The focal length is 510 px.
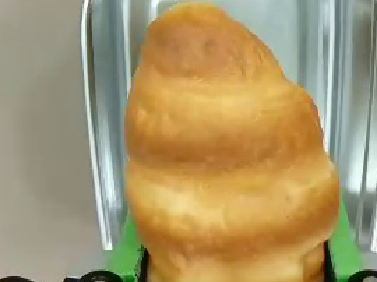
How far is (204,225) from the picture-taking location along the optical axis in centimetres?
10.3

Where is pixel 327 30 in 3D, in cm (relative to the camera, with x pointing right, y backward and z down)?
(6.8, -24.0, -5.4)

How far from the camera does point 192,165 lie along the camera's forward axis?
0.343 ft

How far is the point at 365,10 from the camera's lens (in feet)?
0.69

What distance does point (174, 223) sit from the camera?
10.4 cm

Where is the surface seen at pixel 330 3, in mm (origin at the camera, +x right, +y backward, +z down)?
(69, -233, -66)

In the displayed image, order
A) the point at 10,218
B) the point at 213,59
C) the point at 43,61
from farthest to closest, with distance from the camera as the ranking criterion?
the point at 10,218
the point at 43,61
the point at 213,59

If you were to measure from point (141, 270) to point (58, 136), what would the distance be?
158 mm

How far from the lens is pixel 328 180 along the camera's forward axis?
0.364 feet

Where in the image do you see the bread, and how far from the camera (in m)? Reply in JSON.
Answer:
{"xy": [229, 178], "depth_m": 0.104}

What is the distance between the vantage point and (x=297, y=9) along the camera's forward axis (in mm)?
237

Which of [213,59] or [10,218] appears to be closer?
[213,59]

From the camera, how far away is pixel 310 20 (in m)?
0.24

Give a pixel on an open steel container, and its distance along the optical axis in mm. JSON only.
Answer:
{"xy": [362, 67], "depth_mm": 223}

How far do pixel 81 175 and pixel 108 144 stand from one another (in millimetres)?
60

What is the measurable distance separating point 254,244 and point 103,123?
0.394ft

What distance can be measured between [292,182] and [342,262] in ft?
0.08

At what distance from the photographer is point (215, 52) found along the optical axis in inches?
4.08

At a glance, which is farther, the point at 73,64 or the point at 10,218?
the point at 10,218
